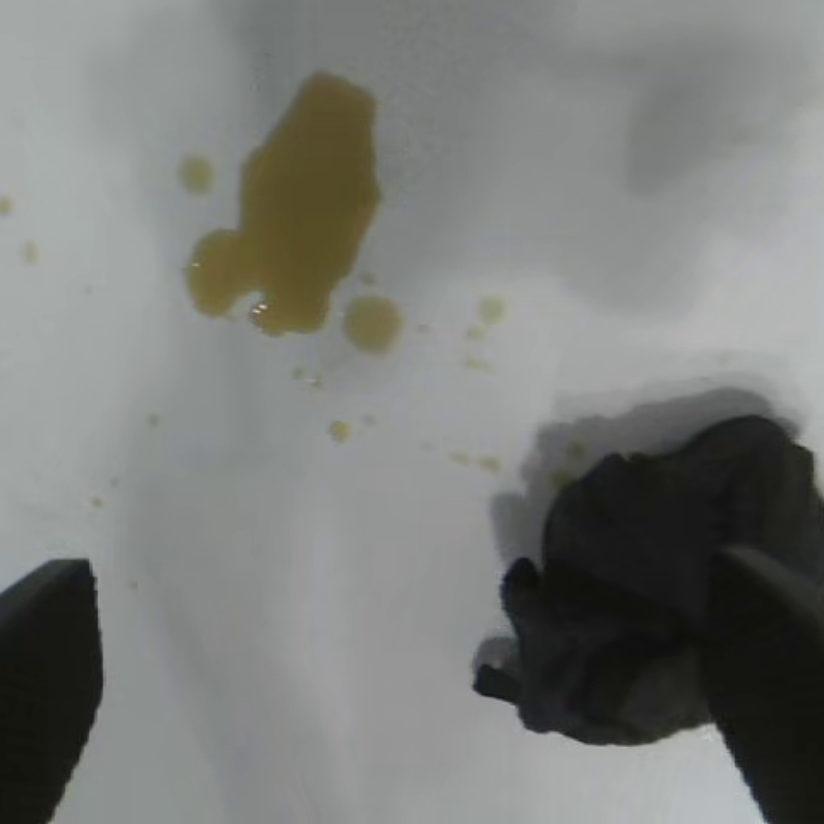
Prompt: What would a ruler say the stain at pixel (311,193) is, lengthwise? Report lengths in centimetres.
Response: ~7 centimetres.

